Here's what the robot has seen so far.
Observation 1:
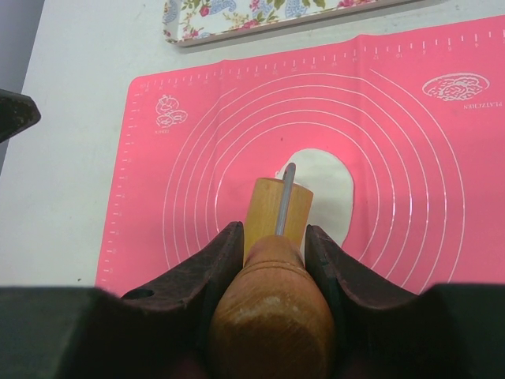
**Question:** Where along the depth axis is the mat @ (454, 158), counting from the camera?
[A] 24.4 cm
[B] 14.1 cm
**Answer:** [A] 24.4 cm

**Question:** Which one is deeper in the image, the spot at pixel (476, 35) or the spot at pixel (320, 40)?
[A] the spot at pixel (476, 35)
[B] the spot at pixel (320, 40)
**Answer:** [B] the spot at pixel (320, 40)

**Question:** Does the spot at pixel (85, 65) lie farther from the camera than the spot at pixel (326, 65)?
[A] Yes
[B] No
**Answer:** [A] Yes

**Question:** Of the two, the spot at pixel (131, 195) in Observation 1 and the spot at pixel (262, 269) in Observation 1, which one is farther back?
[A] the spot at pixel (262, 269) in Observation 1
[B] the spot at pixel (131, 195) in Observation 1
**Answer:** [B] the spot at pixel (131, 195) in Observation 1

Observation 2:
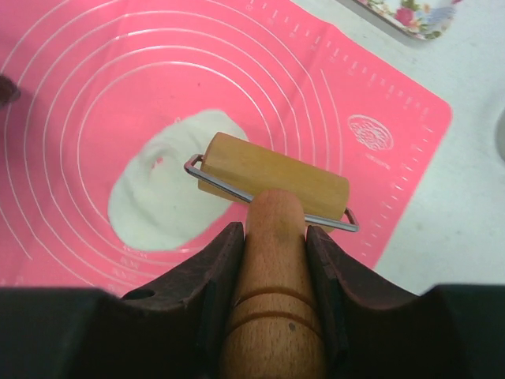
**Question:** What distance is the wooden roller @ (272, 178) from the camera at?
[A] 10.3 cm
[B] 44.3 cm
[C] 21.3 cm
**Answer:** [C] 21.3 cm

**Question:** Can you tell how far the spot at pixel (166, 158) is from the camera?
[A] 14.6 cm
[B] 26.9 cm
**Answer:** [B] 26.9 cm

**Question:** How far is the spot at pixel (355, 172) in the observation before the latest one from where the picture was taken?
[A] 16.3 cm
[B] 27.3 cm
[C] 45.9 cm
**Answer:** [B] 27.3 cm

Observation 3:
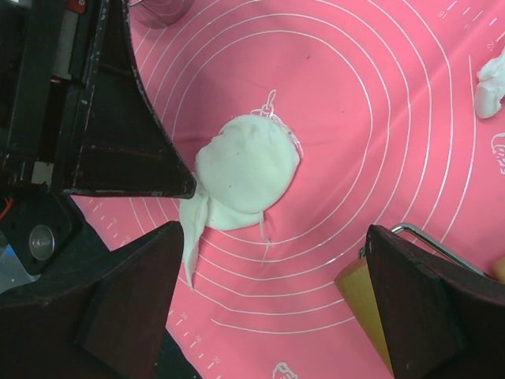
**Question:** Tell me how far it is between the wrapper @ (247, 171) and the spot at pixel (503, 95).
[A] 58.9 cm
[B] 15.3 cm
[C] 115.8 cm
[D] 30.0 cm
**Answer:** [B] 15.3 cm

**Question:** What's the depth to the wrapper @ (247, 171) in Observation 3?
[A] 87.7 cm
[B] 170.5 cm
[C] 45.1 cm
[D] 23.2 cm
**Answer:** [D] 23.2 cm

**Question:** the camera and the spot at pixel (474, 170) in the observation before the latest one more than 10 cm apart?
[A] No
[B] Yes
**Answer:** [B] Yes

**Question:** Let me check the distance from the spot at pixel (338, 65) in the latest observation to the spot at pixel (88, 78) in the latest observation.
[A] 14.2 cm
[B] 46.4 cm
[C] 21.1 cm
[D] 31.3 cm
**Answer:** [A] 14.2 cm

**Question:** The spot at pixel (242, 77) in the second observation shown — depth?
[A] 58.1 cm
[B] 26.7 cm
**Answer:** [B] 26.7 cm

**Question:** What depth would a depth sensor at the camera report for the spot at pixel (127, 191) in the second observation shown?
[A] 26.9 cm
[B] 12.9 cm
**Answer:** [A] 26.9 cm

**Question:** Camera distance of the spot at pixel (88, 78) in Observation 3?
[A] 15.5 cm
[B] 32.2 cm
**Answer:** [A] 15.5 cm

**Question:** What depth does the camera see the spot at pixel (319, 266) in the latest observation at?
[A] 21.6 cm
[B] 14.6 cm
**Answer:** [A] 21.6 cm

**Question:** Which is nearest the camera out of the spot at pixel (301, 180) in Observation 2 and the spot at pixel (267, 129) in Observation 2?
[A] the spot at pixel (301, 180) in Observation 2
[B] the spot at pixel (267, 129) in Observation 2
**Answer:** [A] the spot at pixel (301, 180) in Observation 2

